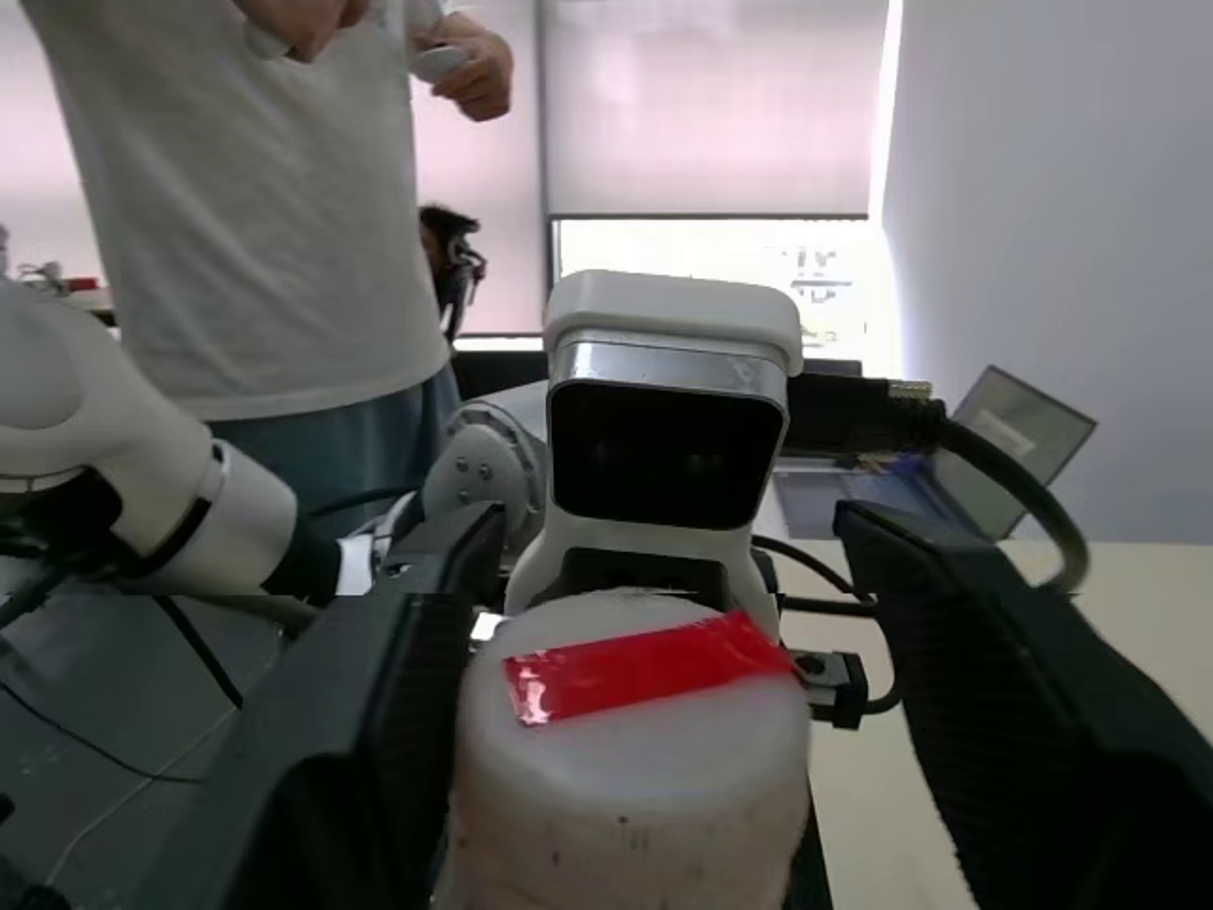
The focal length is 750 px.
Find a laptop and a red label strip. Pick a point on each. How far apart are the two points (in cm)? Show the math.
Laptop: pixel (988, 416), depth ~ 107.8 cm
Red label strip: pixel (592, 677), depth ~ 8.5 cm
Gap in the image plane ~ 57.2 cm
Depth gap = 107.8 - 8.5 = 99.3 cm
Total distance = sqrt(gap in the image plane**2 + depth gap**2) = sqrt(57.2**2 + 99.3**2) = 114.6 cm
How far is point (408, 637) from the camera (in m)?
0.070
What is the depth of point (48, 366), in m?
0.236
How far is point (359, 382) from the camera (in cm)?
89.4
